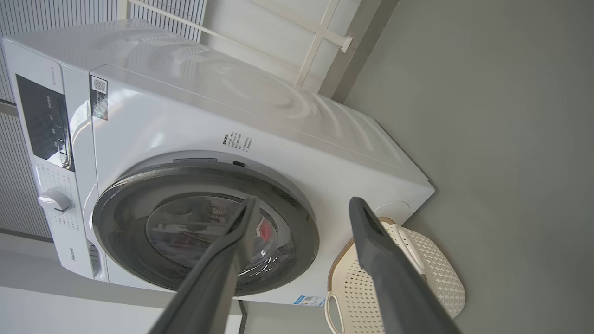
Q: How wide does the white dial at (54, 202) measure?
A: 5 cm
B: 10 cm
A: A: 5 cm
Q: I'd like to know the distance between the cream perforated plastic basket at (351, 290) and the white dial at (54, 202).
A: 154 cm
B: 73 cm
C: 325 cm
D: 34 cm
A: B: 73 cm
